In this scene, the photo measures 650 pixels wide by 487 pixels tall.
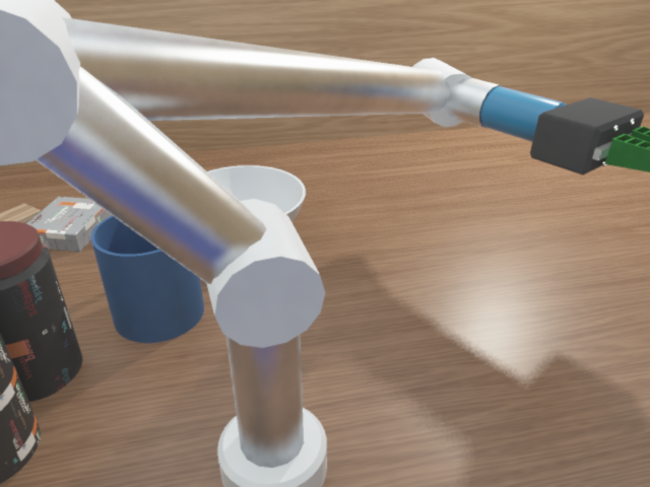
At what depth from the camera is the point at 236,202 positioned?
0.950 ft

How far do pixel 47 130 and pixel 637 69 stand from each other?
3.559 feet

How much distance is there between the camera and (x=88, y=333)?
55.0cm

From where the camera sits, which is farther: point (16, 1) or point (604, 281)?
point (604, 281)

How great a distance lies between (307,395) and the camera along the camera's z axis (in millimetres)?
483

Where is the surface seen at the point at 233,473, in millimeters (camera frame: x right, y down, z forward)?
(-62, 156, 380)

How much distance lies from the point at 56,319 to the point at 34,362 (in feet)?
0.125

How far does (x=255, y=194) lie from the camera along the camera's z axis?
74.8 centimetres

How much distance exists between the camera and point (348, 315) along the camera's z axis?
573 mm

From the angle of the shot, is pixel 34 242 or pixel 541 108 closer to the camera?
pixel 34 242

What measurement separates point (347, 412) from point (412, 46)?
650 mm

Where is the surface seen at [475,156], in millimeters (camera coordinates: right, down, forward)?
(244, -140, 905)

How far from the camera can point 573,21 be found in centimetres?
94.5

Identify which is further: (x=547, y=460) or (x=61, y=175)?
(x=547, y=460)

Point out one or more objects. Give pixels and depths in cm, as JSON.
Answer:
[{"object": "mug", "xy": [144, 285], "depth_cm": 50.2}, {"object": "box", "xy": [68, 223], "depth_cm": 68.0}]

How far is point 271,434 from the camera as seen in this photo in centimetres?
36.4

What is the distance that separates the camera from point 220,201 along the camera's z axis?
0.279m

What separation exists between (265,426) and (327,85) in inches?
9.27
